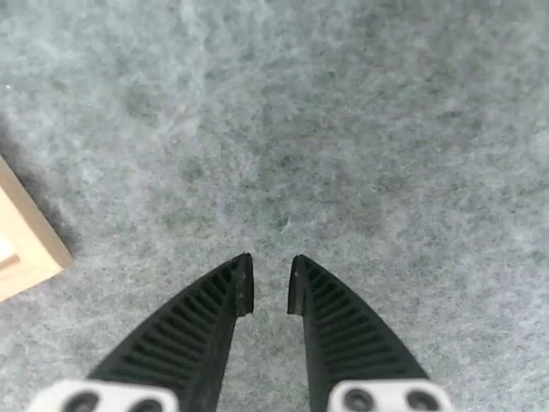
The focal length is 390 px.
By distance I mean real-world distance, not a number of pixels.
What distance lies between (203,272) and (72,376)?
7.2 centimetres

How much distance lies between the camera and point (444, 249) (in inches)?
5.51

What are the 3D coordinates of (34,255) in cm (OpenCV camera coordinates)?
(-8.3, 1.6, 13.0)

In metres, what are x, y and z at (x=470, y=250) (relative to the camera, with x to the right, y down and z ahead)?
(0.068, 0.016, 0.140)

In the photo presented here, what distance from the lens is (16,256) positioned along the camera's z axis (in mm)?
131

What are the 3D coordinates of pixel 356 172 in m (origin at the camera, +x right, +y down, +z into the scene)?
(0.025, -0.012, 0.131)

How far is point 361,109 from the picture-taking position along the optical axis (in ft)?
0.412

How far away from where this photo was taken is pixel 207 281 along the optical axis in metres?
0.112

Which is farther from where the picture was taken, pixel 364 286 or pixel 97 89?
pixel 364 286

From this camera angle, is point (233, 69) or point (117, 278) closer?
point (233, 69)

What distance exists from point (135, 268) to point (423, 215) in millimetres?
105

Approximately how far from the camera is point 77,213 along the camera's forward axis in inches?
5.32

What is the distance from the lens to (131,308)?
0.147 meters

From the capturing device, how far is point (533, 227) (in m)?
0.139

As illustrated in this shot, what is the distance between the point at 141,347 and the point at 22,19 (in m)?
0.105

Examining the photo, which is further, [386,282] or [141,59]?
[386,282]

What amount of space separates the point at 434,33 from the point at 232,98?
0.066m

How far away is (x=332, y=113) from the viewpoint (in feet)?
0.413

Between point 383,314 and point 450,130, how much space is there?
2.81 inches

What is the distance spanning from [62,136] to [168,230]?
4.6cm

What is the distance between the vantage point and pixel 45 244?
0.130 metres
